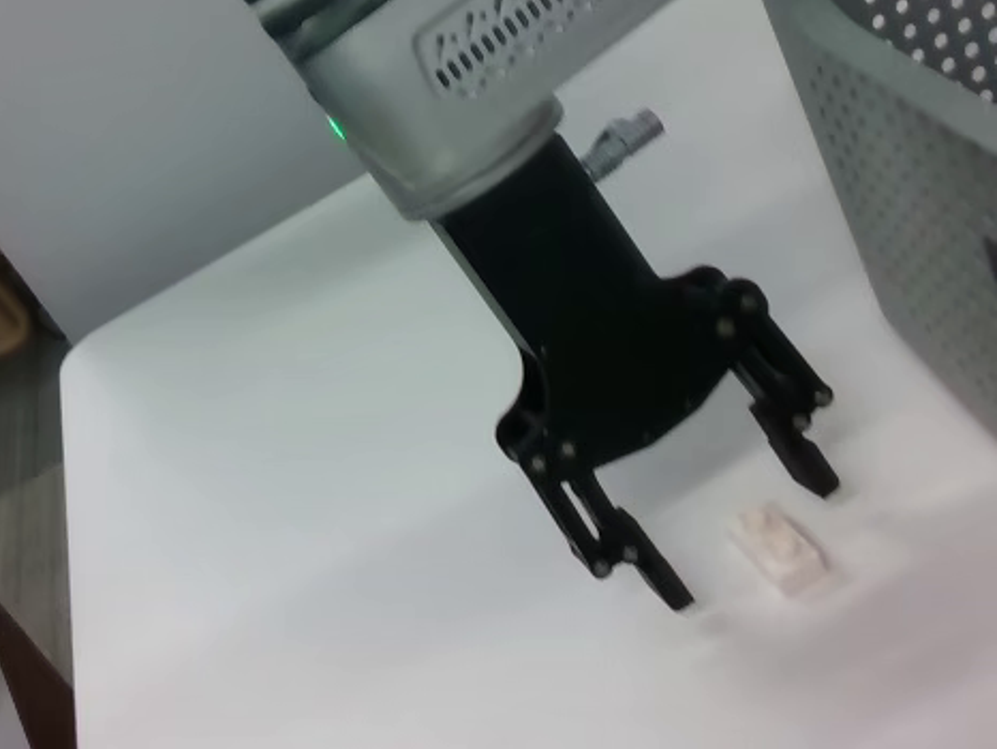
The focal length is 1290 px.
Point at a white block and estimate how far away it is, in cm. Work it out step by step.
Position in the image: (777, 546)
Endpoints: (747, 507), (812, 584)
Span in the image = sqrt((812 - 747)**2 + (584 - 507)**2) = 101 px
Actual span ~ 3.4 cm
Distance = focal length * actual span / span in the image = 1290 * 3.4 / 101 = 43.4 cm
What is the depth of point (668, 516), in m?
0.452
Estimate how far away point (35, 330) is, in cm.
269.8
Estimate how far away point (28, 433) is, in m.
2.370
